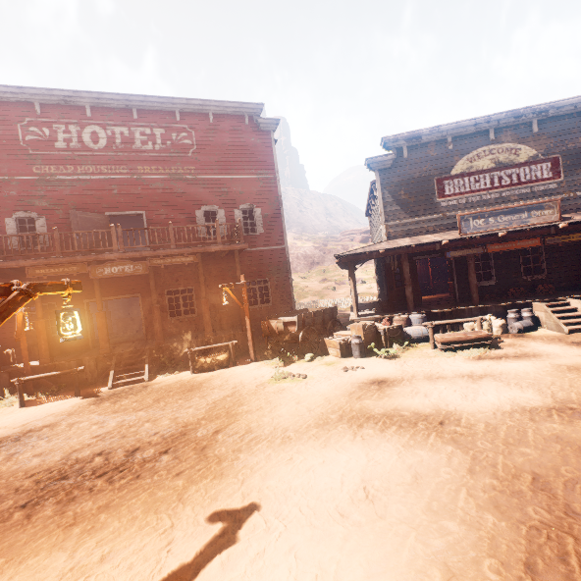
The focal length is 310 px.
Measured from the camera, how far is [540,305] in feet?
37.5

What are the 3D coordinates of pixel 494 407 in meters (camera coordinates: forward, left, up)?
(5.76, -3.75, -2.16)

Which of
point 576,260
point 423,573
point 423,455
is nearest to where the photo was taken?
point 423,573

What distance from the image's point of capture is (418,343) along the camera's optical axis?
11466mm

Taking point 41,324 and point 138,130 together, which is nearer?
point 41,324

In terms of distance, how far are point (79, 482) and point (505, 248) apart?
47.2 ft

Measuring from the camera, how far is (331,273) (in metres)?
49.7

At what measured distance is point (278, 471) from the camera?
4.62m

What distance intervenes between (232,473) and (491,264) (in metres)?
14.0

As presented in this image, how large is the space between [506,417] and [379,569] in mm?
3809

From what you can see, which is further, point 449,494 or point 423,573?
point 449,494

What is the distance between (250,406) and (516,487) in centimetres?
519

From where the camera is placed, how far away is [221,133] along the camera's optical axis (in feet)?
55.4

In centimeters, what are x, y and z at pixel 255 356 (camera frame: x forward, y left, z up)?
(1210, 135, -255)

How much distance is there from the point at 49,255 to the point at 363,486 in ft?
53.0

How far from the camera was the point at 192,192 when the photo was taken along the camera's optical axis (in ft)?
53.6

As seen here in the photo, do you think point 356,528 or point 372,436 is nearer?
point 356,528

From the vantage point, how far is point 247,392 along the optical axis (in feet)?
28.0

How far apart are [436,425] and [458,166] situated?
1277cm

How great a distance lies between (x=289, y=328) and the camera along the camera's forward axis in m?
12.0

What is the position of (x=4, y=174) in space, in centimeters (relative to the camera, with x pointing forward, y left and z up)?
(1384, 1257, 510)

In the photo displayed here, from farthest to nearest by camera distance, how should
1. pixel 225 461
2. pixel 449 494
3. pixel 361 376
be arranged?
pixel 361 376
pixel 225 461
pixel 449 494

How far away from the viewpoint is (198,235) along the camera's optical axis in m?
16.3
